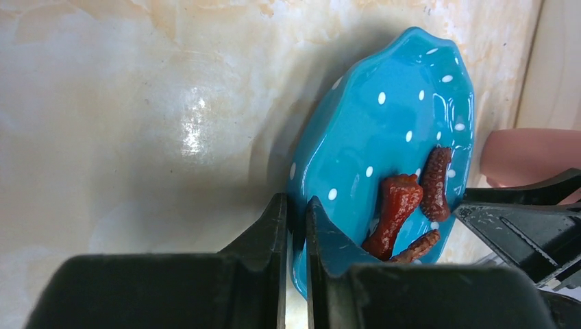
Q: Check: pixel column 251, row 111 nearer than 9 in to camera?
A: yes
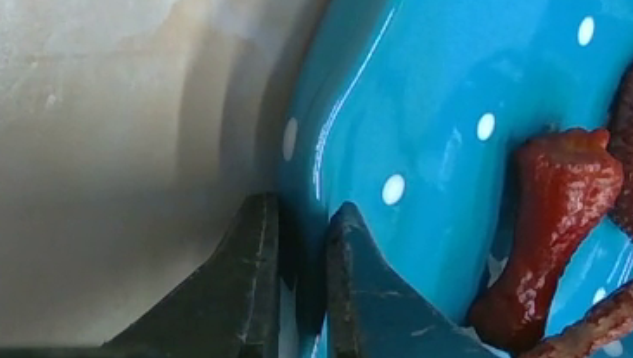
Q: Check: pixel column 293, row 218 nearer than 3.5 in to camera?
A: no
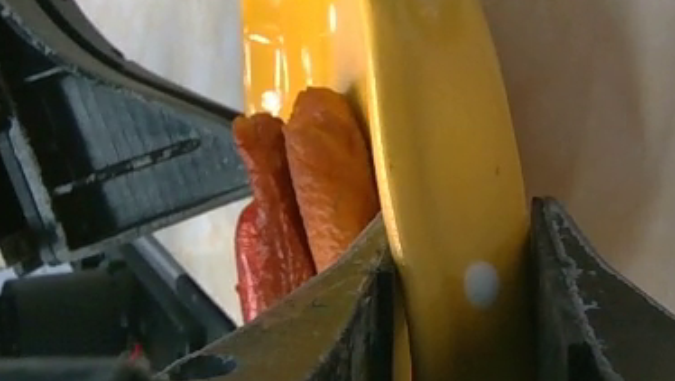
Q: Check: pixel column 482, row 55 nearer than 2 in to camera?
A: no
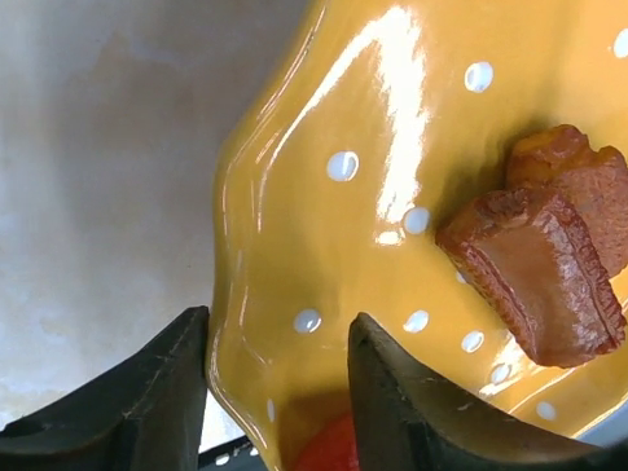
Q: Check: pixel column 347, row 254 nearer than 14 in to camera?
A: yes
